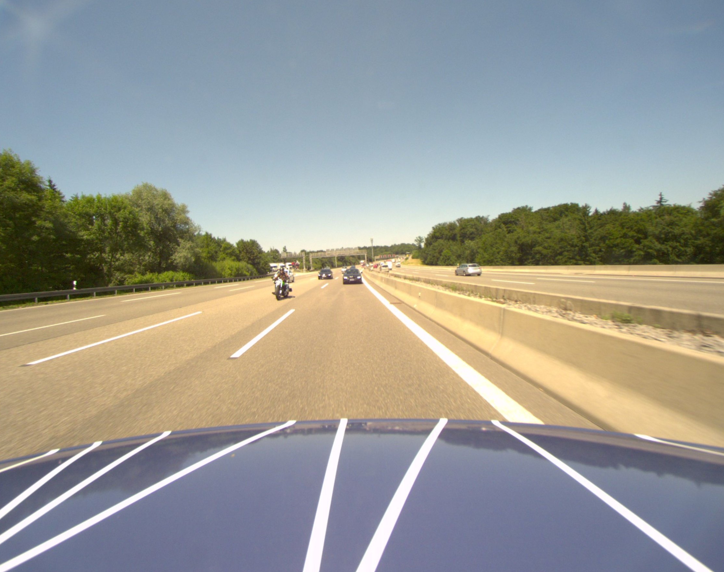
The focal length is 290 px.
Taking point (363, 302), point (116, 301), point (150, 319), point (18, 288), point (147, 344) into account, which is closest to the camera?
point (147, 344)

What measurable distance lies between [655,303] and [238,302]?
16969 millimetres

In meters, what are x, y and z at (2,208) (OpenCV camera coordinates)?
(-24.69, -5.27, 18.36)

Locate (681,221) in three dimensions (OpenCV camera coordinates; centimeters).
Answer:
(7741, -1584, 7642)

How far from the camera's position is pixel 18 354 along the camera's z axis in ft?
19.5

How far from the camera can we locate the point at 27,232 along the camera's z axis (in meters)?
20.0

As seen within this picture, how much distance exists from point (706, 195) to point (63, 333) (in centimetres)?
11128

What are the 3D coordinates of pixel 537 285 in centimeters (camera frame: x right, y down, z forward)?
(1086, -8, 1923)

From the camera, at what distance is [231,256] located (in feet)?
240

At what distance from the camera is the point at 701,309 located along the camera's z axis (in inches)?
369

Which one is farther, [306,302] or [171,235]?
[171,235]

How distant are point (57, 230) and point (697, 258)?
11471 cm

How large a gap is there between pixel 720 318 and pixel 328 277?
3421cm

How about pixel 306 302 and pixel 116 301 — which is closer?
pixel 306 302

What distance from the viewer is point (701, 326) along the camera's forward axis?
23.8 ft

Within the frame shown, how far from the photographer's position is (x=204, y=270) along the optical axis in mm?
46762

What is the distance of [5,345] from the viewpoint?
6880 mm

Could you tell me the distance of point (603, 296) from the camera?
12846 mm

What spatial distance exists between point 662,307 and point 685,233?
94183mm

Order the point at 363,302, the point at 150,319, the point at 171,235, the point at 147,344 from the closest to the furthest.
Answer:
the point at 147,344
the point at 150,319
the point at 363,302
the point at 171,235

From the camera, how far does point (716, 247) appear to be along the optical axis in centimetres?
7042

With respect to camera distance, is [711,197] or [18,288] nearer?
[18,288]

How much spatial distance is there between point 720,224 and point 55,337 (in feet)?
355
